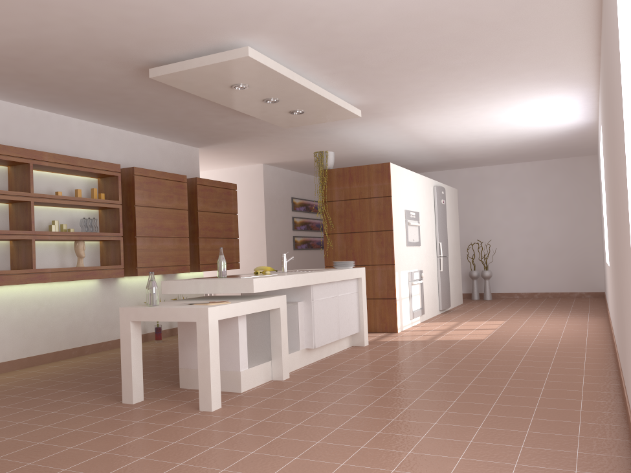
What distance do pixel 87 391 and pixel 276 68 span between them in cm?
281

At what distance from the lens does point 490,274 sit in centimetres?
1039

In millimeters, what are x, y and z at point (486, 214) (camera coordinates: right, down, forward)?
(3231, -416, 10825)

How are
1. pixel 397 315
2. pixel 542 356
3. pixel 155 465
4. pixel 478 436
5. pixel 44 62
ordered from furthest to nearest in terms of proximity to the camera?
pixel 397 315 > pixel 542 356 > pixel 44 62 > pixel 478 436 > pixel 155 465

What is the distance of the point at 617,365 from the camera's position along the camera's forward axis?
14.0ft

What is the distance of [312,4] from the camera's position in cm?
358

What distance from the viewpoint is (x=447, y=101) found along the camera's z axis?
6031 mm

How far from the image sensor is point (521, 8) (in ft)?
12.3

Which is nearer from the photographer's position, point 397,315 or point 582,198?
point 397,315

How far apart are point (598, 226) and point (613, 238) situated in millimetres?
6682

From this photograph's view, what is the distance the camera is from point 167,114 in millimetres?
6103

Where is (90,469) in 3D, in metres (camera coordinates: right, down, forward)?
(-1.03, 1.07, 2.65)

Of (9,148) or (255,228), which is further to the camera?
(255,228)

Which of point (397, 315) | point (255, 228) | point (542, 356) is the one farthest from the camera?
point (255, 228)

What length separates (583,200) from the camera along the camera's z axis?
33.1ft

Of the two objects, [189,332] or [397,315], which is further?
[397,315]

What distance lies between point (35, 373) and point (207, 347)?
2.46 m

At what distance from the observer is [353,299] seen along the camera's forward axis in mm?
5707

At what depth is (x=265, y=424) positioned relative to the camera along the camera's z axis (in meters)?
3.23

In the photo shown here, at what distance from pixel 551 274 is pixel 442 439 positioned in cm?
832

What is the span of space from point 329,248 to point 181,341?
310cm

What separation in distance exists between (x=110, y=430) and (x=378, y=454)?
1.56 meters

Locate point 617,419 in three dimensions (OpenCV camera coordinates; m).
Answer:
(1.61, 0.97, 3.03)
